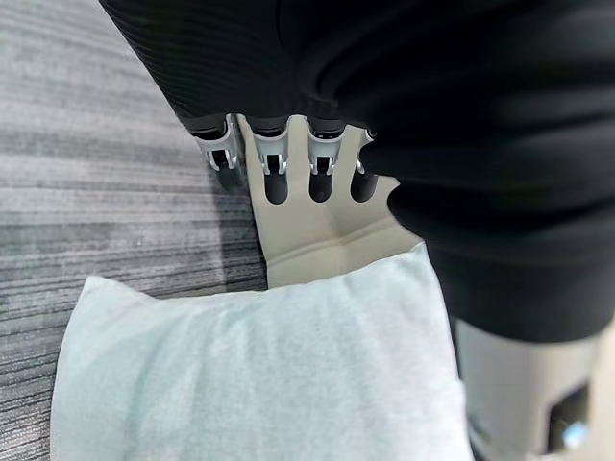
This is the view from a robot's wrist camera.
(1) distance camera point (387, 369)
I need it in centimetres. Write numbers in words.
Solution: fifteen centimetres
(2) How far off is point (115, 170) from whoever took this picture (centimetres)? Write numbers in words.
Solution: forty-five centimetres
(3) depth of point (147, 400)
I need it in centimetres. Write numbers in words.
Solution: nineteen centimetres
